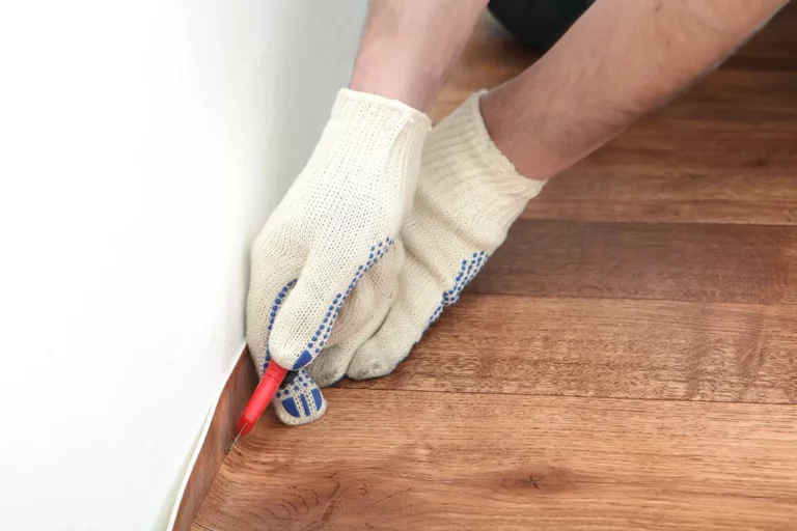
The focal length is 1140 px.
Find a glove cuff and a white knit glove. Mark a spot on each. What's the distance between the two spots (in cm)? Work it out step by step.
Glove cuff: pixel (473, 173), depth ≈ 72.4 cm
White knit glove: pixel (333, 245), depth ≈ 62.8 cm
Gap in the image plane ≈ 9.6 cm
Depth gap = 72.4 − 62.8 = 9.6 cm
Total distance = √(gap in the image plane² + depth gap²) = √(9.6² + 9.6²) = 13.6 cm
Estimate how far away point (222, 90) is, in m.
0.607
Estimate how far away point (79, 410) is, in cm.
50.6
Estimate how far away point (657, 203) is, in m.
0.825
